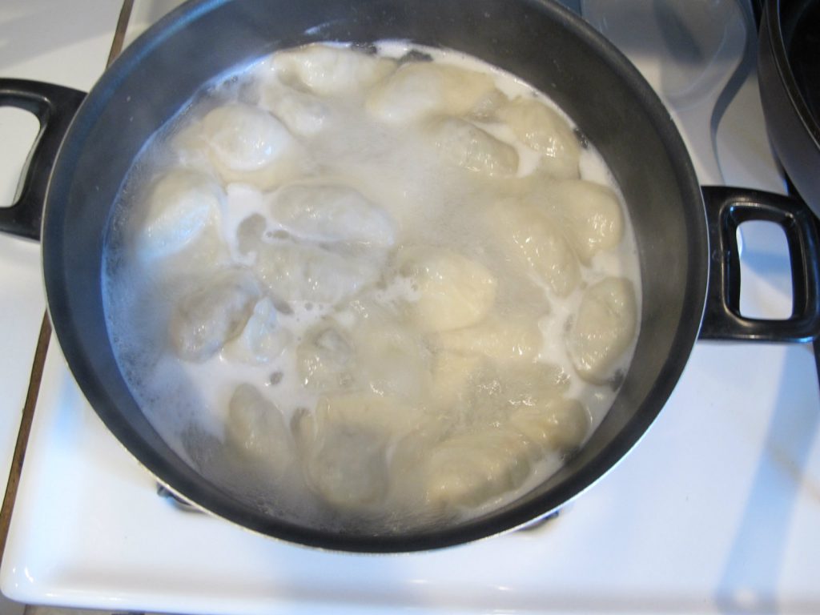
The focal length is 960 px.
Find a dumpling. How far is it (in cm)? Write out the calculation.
Location: (331, 215)
Edges: (268, 202), (393, 228)
Apparent size = √((393 - 268)² + (228 - 202)²) = 128 px
Actual size ≈ 6.1 cm
Distance = focal length × actual size / apparent size = 960 × 6.1 / 128 = 45.8 cm
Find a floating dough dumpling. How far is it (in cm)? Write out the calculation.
Location: (428, 91)
Edges: (367, 99), (493, 84)
Apparent size = √((493 - 367)² + (99 - 84)²) = 127 px
Actual size ≈ 6.5 cm
Distance = focal length × actual size / apparent size = 960 × 6.5 / 127 = 49.1 cm
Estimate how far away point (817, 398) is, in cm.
45.3
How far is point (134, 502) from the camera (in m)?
0.422
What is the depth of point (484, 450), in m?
0.420
